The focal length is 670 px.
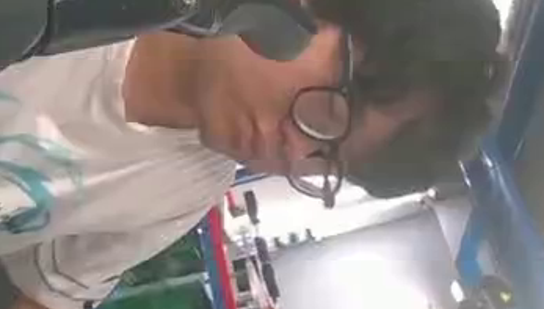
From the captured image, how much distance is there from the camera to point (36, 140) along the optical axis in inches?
23.56

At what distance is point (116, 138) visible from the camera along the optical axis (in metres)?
0.614

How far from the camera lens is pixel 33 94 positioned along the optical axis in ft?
1.930

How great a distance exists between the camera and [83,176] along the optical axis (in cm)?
62.0

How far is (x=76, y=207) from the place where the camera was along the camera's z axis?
0.643 m
